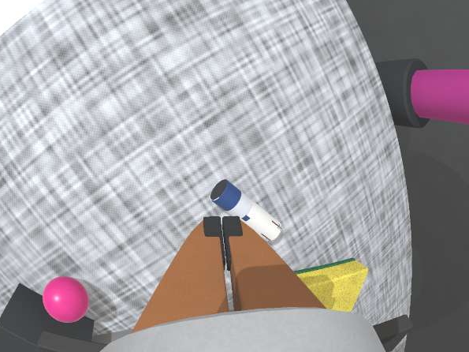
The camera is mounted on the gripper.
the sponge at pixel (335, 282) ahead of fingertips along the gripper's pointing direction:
6.5cm.
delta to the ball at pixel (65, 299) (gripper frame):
11.9cm to the left, 9.0cm down and 0.9cm forward.
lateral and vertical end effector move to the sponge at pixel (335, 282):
13.9cm to the right and 13.5cm down.
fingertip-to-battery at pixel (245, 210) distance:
8.0cm.
